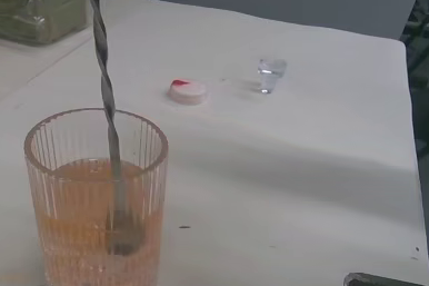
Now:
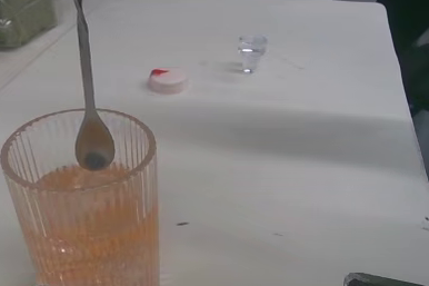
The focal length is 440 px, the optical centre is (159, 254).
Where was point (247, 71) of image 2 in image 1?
[264, 92]
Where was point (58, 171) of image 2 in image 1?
[75, 163]
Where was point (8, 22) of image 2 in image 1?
[42, 20]
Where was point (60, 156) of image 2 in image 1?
[79, 149]
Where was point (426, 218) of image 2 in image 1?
[416, 249]
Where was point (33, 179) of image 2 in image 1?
[52, 167]
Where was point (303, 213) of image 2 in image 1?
[301, 230]
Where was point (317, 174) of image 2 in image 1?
[319, 196]
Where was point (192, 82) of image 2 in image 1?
[211, 96]
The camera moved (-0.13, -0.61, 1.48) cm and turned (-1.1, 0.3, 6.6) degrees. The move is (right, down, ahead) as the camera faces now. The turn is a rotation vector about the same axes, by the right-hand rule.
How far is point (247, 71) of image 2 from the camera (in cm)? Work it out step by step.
Match in image 1: (264, 92)
Lens distortion: small
Without the rotation = (264, 92) rotated by (1.1, -0.3, -6.6) degrees = (242, 72)
Parallax in x = 242 - 247 = -5 px, too small to triangulate
Estimated depth: about 45.4 cm
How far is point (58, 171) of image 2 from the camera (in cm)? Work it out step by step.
Match in image 1: (75, 163)
Lens distortion: small
Without the rotation = (75, 163) rotated by (1.1, -0.3, -6.6) degrees = (62, 165)
Parallax in y = 165 - 171 = -6 px, too small to triangulate
Estimated depth: about 21.5 cm
